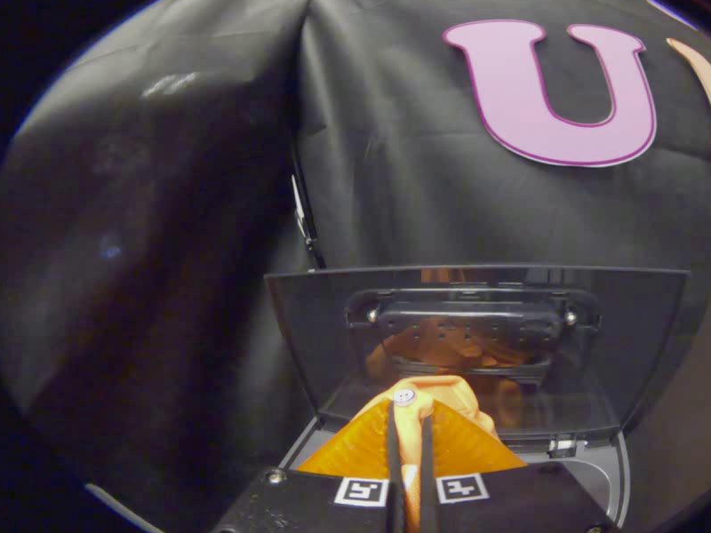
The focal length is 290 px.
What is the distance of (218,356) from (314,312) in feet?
0.534

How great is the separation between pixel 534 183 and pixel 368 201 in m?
0.233

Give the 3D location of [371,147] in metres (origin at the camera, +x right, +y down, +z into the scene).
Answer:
(0.016, -0.196, 0.390)

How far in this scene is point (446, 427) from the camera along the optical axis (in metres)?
0.099

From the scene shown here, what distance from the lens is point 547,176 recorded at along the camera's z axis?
31.6cm

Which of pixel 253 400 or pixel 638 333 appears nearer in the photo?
pixel 638 333

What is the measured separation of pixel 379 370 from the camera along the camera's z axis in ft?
0.788

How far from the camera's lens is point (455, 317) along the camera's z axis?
0.185 metres

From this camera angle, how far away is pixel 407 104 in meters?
0.362

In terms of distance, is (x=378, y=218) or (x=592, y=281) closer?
(x=592, y=281)

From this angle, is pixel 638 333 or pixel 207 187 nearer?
pixel 638 333

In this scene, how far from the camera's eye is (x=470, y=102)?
327mm

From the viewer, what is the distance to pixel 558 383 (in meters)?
0.176

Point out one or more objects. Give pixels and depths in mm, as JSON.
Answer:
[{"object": "thin pale strip", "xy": [299, 204], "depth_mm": 420}]

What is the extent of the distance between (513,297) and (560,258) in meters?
0.256

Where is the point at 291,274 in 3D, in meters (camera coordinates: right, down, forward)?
(-0.055, 0.007, 0.244)

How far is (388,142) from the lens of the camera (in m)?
0.390

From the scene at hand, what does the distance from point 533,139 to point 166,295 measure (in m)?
0.485
